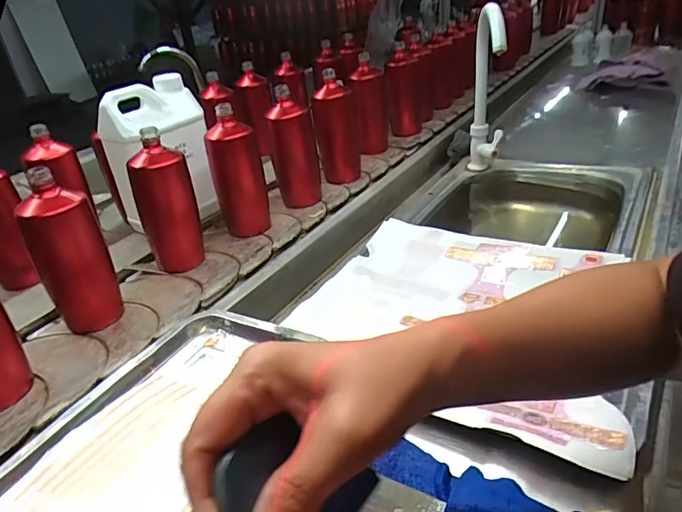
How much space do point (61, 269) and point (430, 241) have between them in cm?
49.5

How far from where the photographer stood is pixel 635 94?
52.04 inches

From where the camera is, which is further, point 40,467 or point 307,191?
point 307,191

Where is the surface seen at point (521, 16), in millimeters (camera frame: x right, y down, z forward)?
(525, -697, 1442)

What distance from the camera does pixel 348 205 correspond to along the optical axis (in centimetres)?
89.4

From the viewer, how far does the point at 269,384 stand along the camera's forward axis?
0.20 metres

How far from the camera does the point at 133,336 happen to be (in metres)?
0.61

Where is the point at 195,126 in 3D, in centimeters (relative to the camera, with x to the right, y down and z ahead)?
(-23.8, -21.3, 80.2)

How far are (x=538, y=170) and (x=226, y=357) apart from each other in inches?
29.33

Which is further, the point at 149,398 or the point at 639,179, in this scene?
the point at 639,179

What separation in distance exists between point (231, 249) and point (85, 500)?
46.2cm

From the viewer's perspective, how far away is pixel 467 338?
25.2 centimetres

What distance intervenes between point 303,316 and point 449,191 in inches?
19.29

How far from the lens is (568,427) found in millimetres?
422

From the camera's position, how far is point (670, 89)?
133.4cm

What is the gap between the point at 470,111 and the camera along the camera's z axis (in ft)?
4.39

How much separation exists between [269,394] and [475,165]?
2.972 ft

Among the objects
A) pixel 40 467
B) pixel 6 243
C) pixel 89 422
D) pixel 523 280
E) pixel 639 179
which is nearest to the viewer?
pixel 40 467

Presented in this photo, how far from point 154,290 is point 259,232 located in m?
0.21

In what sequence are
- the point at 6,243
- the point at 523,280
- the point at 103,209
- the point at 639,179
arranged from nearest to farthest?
the point at 523,280 < the point at 6,243 < the point at 639,179 < the point at 103,209

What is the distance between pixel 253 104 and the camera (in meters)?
1.19

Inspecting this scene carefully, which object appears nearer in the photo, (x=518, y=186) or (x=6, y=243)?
(x=6, y=243)

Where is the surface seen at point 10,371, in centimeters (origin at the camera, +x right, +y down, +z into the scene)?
(-36.3, 12.7, 53.5)
